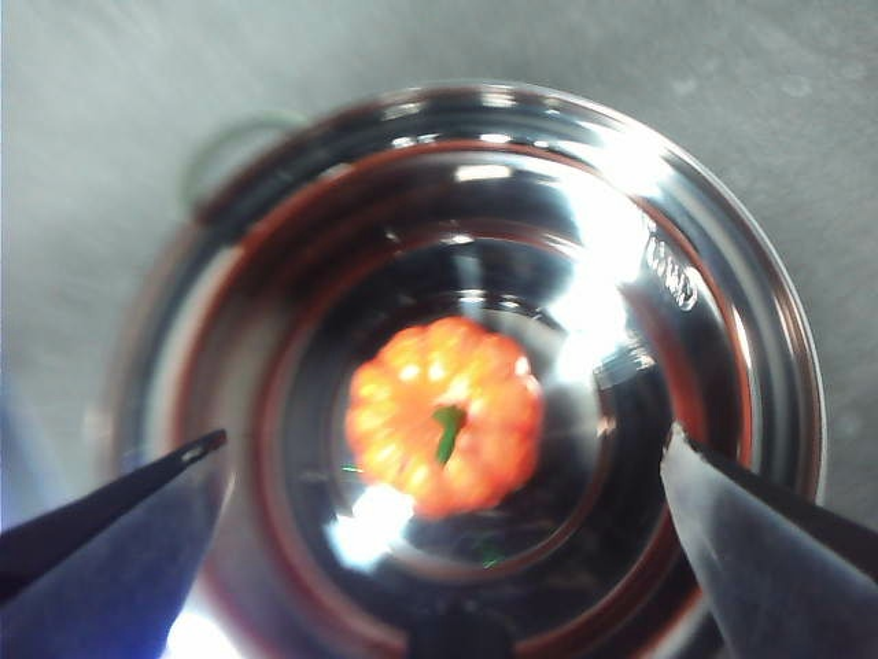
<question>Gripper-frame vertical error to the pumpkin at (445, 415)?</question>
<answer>Move 4cm down.</answer>
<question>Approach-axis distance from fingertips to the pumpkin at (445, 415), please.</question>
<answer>8cm from the fingertips.</answer>
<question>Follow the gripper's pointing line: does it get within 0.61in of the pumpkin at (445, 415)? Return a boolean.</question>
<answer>false</answer>
